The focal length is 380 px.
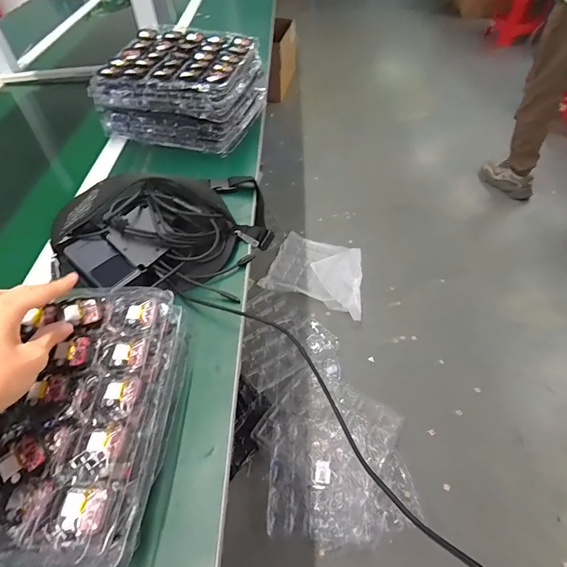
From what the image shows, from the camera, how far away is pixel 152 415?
1.265 ft

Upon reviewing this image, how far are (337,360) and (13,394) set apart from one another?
40.06 inches

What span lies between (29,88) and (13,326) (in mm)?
1190

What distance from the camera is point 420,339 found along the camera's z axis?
129.2 cm

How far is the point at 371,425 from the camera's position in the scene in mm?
1101

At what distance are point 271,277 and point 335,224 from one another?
1.475ft

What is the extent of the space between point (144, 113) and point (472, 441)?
1.164m

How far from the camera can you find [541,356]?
4.636ft

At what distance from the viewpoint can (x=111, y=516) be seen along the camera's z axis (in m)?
0.318

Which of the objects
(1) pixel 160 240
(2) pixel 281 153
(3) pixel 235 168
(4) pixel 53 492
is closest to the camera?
(4) pixel 53 492

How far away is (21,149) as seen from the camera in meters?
1.225

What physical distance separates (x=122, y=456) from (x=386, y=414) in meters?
0.942

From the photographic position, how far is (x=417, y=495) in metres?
1.020

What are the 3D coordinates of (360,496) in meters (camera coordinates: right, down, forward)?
(0.199, 0.549, 0.993)

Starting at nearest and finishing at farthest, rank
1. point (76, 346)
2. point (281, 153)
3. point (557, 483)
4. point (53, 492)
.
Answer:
point (53, 492) < point (76, 346) < point (557, 483) < point (281, 153)

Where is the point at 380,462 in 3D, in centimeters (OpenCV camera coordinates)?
(25.9, 47.8, 103.1)

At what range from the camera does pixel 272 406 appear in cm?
115.2

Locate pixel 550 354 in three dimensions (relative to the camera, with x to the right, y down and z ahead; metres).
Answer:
(0.960, 0.254, 1.383)

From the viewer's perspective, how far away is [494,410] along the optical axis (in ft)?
3.566

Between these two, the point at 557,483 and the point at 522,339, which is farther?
the point at 522,339

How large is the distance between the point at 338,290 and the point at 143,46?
0.947 metres

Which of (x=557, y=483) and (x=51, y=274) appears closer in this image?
(x=51, y=274)

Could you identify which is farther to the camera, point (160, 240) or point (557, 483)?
point (557, 483)
